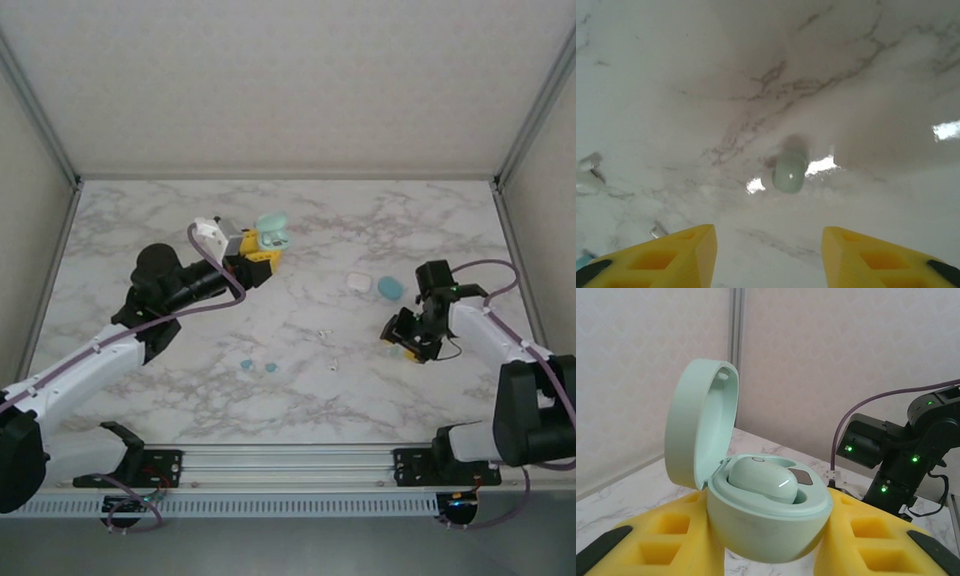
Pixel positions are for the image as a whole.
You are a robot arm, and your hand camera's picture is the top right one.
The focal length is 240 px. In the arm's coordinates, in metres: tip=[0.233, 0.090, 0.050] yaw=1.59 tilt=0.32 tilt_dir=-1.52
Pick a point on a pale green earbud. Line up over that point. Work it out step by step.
Pale green earbud: pixel (789, 171)
Spot straight below the gripper: (786, 197)
Error right in the image ≈ 0.000 m
Error up in the image ≈ 0.015 m
Image right, in the arm's axes = (cos(yaw), sin(yaw)) = (cos(1.59), sin(1.59)) = (-0.019, 1.000)
Image up, in the arm's axes = (-sin(yaw), cos(yaw)) = (-1.000, -0.019)
Move = error right × image right + error up × image up = 0.000 × (-0.019, 1.000) + 0.015 × (-1.000, -0.019) = (-0.015, 0.000) m
Goal = tip + move = (0.233, 0.090) + (-0.015, 0.000) = (0.218, 0.090) m
Length of the move = √((-0.015)² + 0.000²) = 0.015 m
Lined up before moving (within 0.02 m)? 0.015 < 0.02, so yes
